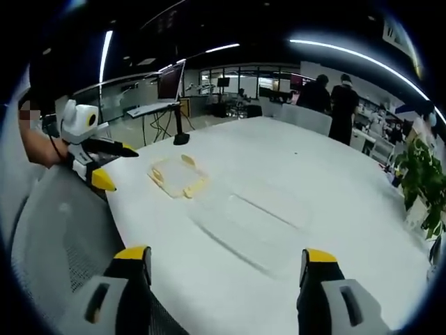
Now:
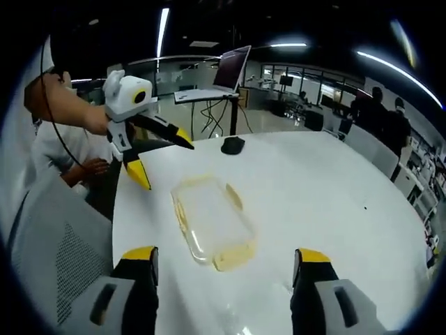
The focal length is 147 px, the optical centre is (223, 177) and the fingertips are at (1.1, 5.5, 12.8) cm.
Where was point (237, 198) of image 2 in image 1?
[190, 160]
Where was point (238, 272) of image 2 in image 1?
[202, 195]
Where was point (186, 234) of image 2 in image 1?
[163, 187]
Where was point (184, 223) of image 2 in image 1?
[161, 180]
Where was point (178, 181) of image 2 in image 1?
[149, 164]
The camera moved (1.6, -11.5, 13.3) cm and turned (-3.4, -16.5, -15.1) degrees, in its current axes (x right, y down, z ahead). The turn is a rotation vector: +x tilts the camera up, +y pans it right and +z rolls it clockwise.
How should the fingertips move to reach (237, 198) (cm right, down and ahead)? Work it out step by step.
In image 1: (190, 160)
Lens distortion: small
Corrected for the turn = (190, 160) rotated by (3.4, 16.5, 15.1) degrees = (239, 149)
Shift in y = 149 - 198 = -49 px
Pixels from centre = 149 - 177 = -28 px
Depth = (focal length * move down - pixels from centre * move ahead) / shift = (147 * (-11.5) - (-28) * 13.3) / (-49) = (-1690.5 - (-372.4)) / (-49) = -1318.1 / (-49) = 26.9 cm
Right of the camera = (x - centre x) * depth / focal length = (237 - 223) * 26.9 / 147 = 2.6 cm
Down from the camera = (y - centre y) * depth / focal length = (198 - 177) * 26.9 / 147 = 3.8 cm
From the fingertips = (right, down, depth) - fingertips = (2.6, 3.8, 26.9) - (1.1, 5.5, 12.8) = (1.5, -1.7, 14.1) cm
Is that point where the fingertips would close? no
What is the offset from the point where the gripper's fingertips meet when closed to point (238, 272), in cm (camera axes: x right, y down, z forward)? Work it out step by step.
In image 1: (202, 195)
Lens distortion: too large to triangulate
Depth ~ 17.8 cm
Right of the camera ~ 2.1 cm
Down from the camera ~ 13.6 cm
From the fingertips = (right, down, depth) - fingertips = (2.1, 13.6, 17.8) - (1.1, 5.5, 12.8) = (1.0, 8.1, 5.0) cm
Is that point where the fingertips would close? no
